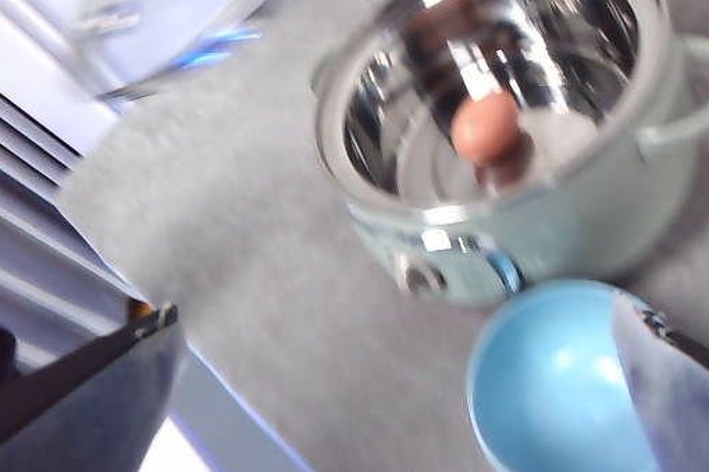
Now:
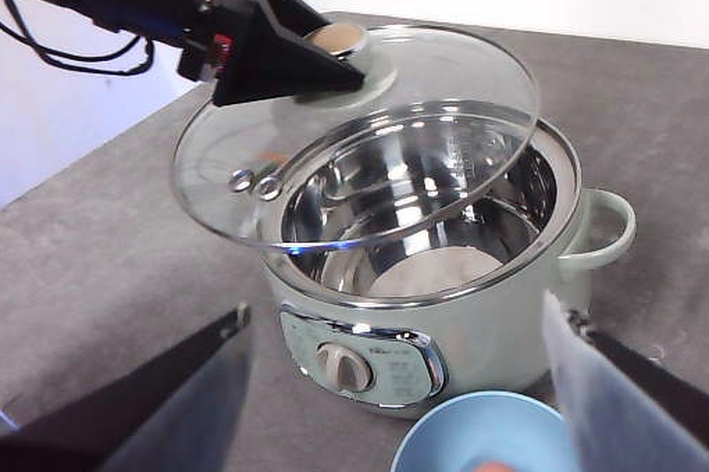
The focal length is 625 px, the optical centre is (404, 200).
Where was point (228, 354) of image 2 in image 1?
on the gripper
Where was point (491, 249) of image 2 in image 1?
[577, 109]
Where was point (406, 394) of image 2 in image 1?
[480, 293]
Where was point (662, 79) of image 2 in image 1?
out of view
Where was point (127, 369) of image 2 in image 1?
[245, 262]
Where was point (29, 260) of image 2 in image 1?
[155, 161]
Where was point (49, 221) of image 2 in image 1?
[165, 120]
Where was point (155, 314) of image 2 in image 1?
[262, 207]
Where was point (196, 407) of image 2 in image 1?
on the gripper
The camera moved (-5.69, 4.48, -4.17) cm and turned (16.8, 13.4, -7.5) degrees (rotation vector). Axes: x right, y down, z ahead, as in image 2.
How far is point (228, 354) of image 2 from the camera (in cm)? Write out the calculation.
Match in image 1: it moves with the camera, so can't triangulate
Estimated depth ≈ 11.0 cm
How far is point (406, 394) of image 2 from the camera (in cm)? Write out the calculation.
Match in image 1: (480, 293)
Lens distortion: small
With the camera's turn undone = (480, 293) rotated by (-16.8, -13.4, 7.5) degrees = (306, 496)
Parallax in y = 496 − 394 = 102 px
Pixels from centre = 496 − 200 = 296 px
Depth = (focal length × move down − pixels from centre × move ahead) ÷ parallax = (625 × 4.48 − 296 × (-4.17)) ÷ 102 = (2800 − (-1234.32)) ÷ 102 = 4034.32 ÷ 102 = 39.6 cm
